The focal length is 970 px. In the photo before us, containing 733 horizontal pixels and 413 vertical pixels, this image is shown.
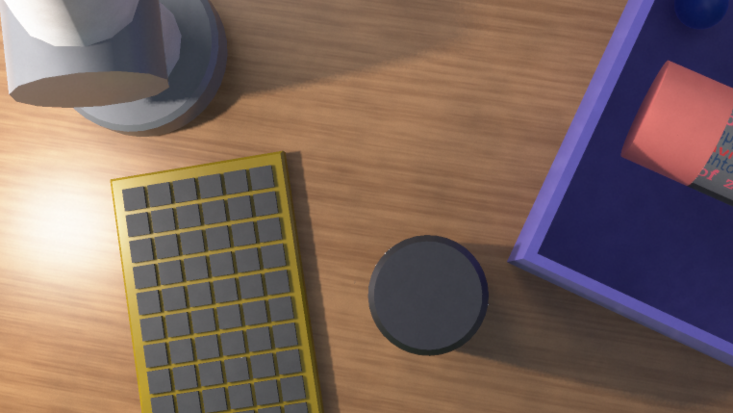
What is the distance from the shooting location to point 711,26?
0.68 meters

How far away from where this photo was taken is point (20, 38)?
1.861 ft

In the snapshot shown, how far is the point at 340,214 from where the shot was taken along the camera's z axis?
711mm

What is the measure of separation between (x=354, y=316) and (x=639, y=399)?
21.0cm

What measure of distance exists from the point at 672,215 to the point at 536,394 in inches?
6.29

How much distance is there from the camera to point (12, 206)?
0.73 metres

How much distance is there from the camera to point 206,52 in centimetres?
69.3

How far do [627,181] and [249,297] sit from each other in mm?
283

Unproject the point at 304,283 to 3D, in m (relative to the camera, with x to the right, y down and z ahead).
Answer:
(-0.045, 0.056, 0.705)

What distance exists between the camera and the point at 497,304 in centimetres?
69.7

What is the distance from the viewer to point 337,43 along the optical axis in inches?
28.36

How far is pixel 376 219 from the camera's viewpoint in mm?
709

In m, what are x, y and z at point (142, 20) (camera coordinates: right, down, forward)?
(-0.133, -0.111, 0.582)

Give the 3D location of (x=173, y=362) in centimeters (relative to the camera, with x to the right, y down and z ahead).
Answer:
(-13.8, 11.2, 69.8)

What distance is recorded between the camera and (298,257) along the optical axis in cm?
70.0
